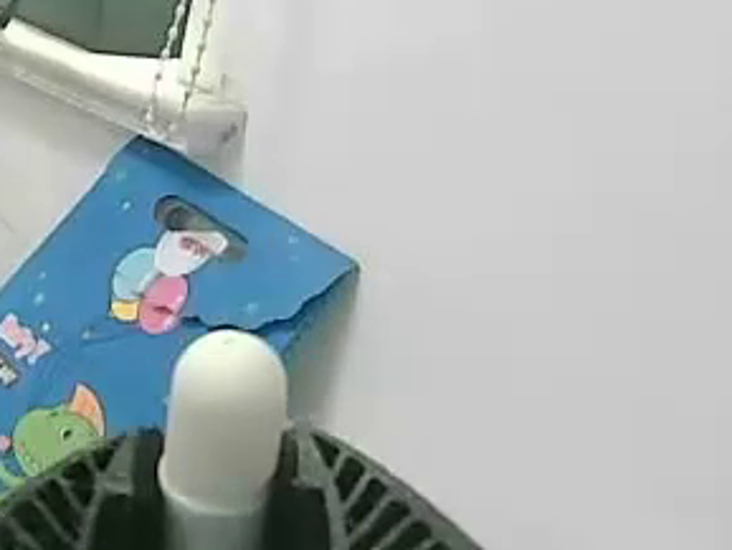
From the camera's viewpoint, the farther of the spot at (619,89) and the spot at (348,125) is the spot at (348,125).
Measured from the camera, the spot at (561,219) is 52 cm away.
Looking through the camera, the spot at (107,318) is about 64 cm away.
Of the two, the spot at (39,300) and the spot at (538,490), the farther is the spot at (39,300).
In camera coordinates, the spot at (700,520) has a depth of 49 cm.
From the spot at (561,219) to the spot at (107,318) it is 27 cm.
